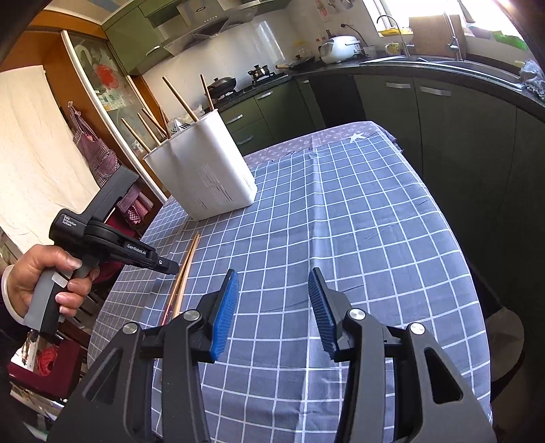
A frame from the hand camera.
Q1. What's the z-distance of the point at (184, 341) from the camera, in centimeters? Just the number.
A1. 6.0

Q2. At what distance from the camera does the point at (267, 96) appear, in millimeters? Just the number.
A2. 1533

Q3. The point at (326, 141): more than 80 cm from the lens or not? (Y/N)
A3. N

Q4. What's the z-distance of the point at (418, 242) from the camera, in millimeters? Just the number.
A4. 166

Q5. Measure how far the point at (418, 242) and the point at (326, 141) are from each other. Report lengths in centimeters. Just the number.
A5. 29.9

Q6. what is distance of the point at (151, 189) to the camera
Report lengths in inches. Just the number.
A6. 48.0

